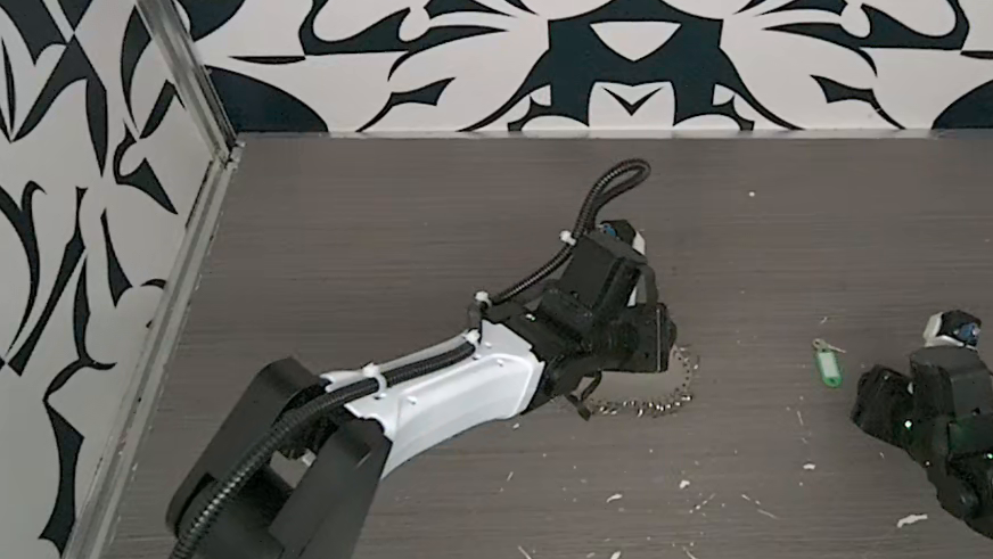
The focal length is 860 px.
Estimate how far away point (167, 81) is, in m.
1.157
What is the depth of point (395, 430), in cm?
52.3
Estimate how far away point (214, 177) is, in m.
1.263
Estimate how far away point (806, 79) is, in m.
1.229
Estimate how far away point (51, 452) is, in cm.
91.2
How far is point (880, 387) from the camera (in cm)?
84.7
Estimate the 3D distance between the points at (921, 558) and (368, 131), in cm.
92.1
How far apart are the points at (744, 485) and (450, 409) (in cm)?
44.6
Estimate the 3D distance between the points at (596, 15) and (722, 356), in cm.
47.7
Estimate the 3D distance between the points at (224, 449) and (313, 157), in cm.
82.9
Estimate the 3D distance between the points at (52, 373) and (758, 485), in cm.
75.6
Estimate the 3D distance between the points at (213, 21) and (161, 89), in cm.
11.5
